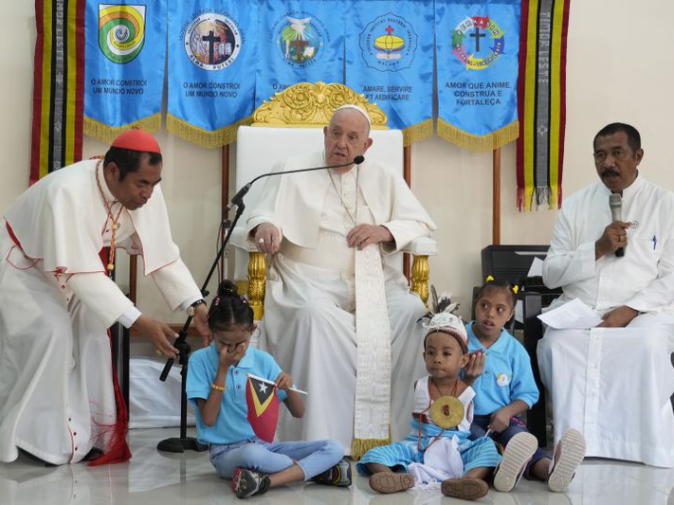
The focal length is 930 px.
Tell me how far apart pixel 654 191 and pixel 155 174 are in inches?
108

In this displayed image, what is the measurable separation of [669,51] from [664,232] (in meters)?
2.32

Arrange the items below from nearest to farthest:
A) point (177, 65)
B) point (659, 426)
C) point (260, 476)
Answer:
point (260, 476)
point (659, 426)
point (177, 65)

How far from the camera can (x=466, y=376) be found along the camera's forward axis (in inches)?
168

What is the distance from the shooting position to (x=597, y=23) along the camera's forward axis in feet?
22.4

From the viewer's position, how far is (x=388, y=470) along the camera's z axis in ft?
12.8

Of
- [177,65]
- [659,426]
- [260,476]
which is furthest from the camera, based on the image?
[177,65]

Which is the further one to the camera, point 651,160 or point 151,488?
point 651,160

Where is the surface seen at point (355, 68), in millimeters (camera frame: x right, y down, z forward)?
(126, -1287, 6508)

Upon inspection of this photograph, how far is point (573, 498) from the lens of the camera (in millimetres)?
3721

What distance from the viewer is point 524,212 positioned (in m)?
6.79

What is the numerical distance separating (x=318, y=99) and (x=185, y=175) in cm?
113

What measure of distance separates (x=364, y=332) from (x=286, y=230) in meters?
0.82

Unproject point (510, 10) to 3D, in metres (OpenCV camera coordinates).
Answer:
(1.23, -1.72, 6.62)

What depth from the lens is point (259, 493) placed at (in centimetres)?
369

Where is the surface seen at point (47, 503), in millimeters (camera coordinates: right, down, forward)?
(-1094, 951, 3521)

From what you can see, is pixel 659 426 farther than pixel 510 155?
No

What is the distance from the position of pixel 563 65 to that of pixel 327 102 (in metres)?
1.77

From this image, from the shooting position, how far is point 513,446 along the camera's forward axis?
378 cm

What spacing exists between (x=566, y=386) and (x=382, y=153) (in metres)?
2.01

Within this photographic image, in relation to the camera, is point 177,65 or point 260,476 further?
point 177,65

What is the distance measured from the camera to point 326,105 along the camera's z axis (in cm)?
613

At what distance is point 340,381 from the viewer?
185 inches
